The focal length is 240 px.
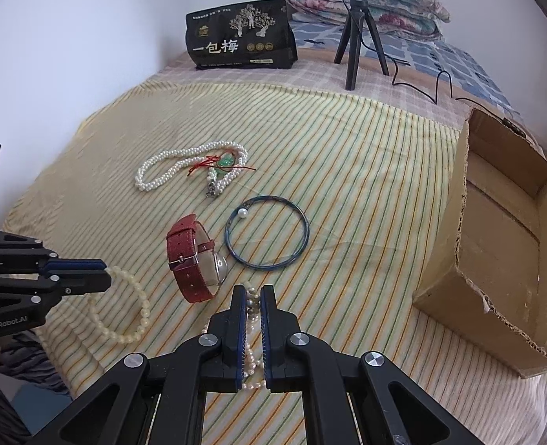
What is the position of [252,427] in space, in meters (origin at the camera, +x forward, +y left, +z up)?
(0.116, 0.010, -0.134)

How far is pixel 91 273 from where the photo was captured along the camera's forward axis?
5.44 inches

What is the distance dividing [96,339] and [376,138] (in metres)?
0.360

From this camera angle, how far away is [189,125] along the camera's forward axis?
1.005ft

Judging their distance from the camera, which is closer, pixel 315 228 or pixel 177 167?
pixel 315 228

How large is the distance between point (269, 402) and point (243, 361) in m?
0.085

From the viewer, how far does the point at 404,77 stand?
380mm

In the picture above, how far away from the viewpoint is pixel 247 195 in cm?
22.4

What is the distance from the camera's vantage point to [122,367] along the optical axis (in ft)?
0.178

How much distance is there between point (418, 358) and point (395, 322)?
3.5 centimetres

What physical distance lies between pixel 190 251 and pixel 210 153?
166 mm

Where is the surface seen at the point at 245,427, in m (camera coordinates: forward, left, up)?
(0.116, 0.015, -0.134)

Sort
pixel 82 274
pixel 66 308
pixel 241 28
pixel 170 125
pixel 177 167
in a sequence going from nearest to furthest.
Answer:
pixel 82 274 < pixel 66 308 < pixel 177 167 < pixel 170 125 < pixel 241 28

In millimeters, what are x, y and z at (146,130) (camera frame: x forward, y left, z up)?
(316, 191, 144)

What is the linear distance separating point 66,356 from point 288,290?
0.220 meters

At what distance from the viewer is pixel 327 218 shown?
0.201 metres

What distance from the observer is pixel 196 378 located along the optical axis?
58 millimetres

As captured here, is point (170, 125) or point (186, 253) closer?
point (186, 253)

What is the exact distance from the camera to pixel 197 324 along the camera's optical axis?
16.2 cm

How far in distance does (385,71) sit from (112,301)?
0.566m

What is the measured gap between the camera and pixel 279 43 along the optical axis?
375 millimetres

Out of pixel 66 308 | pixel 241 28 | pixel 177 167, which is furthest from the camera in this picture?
pixel 241 28
